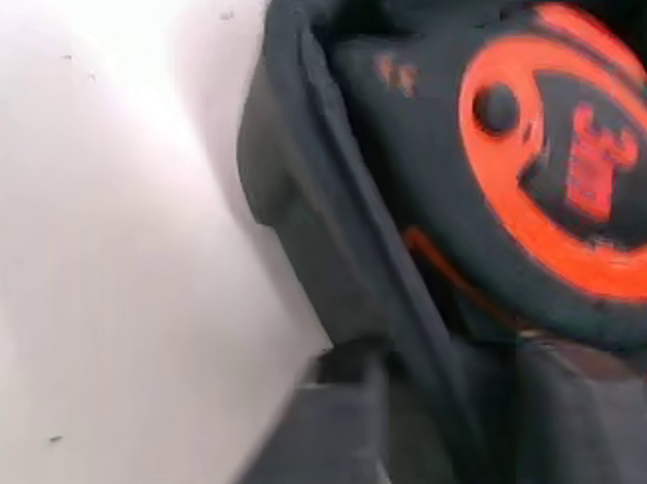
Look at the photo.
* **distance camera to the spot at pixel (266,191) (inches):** 4.5
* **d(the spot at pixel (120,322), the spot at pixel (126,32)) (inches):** 1.9
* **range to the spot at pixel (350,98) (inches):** 4.1
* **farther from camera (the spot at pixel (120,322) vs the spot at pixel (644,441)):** spot at pixel (120,322)
